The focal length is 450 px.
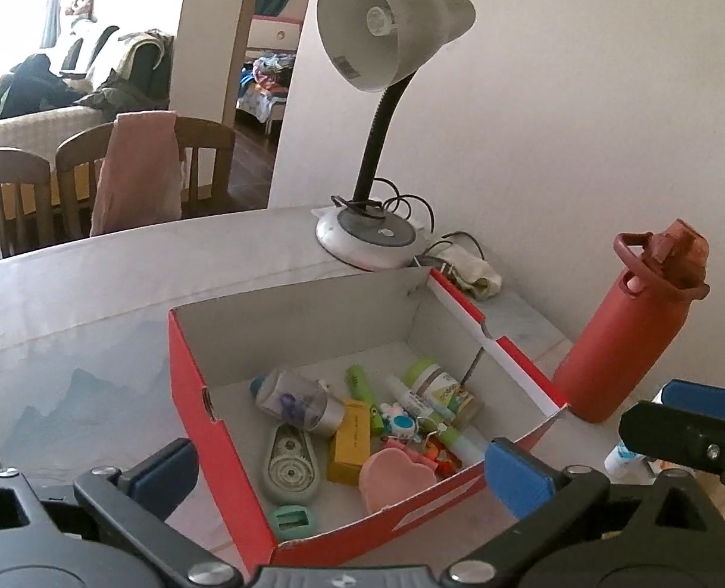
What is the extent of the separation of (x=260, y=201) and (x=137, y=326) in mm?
2086

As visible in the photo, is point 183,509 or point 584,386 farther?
point 584,386

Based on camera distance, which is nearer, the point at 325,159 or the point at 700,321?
the point at 700,321

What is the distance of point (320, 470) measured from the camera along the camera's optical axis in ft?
1.146

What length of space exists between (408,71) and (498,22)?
0.396 metres

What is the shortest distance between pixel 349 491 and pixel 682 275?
0.400m

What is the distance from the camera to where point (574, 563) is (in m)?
0.055

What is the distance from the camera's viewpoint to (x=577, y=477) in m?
0.088

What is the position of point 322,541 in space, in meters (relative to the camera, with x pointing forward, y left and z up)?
(0.213, 0.021, -0.133)

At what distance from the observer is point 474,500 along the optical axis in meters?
0.363

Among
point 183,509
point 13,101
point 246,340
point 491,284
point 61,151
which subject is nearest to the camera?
point 183,509

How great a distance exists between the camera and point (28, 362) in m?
0.349

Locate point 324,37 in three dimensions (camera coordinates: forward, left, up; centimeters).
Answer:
(44.4, 4.0, 29.4)

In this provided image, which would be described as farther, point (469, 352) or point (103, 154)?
point (103, 154)

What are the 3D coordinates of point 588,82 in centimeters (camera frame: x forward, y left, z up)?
(56.5, -34.8, 33.2)

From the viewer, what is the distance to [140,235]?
1.861ft

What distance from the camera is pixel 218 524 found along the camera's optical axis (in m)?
0.291

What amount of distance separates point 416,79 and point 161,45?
143.5cm

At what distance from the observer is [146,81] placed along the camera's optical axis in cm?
163.8

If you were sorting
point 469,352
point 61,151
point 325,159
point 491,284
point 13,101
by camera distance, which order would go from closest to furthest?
point 469,352 < point 491,284 < point 61,151 < point 325,159 < point 13,101

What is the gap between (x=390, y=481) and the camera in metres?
0.316

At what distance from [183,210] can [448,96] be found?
0.714 m

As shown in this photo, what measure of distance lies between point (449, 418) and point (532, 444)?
0.276ft
